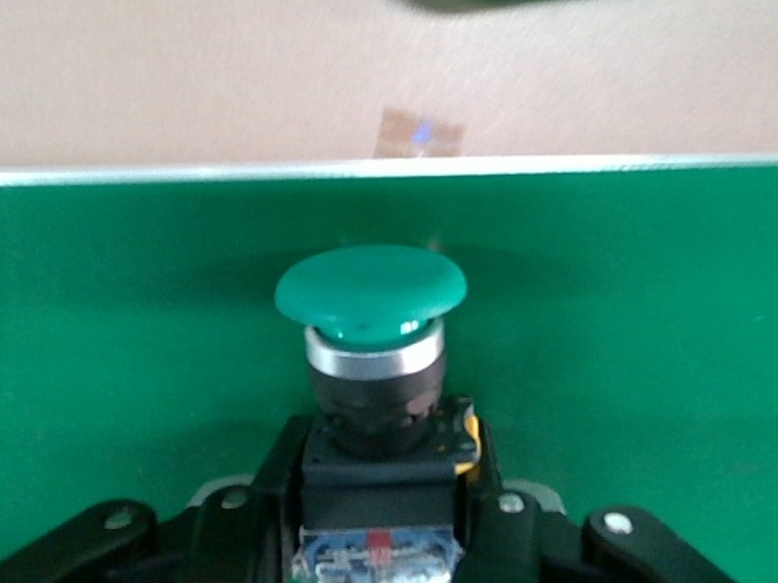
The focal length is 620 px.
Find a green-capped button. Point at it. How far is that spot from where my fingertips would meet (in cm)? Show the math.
Where the fingertips would meet: at (391, 455), depth ≈ 16.4 cm
Green-capped button: at (369, 297), depth ≈ 12.5 cm
Ahead = object depth - fingertip depth = 12.5 - 16.4 = -3.9 cm
Right of the fingertips ≈ -0.2 cm
Down from the fingertips ≈ -4.7 cm
Distance = sqrt(ahead^2 + right^2 + down^2) = sqrt((-3.9)^2 + (-0.2)^2 + (-4.7)^2) = 6.1 cm
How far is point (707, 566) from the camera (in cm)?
9.8
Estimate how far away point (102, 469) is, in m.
0.16
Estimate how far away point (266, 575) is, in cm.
10.7
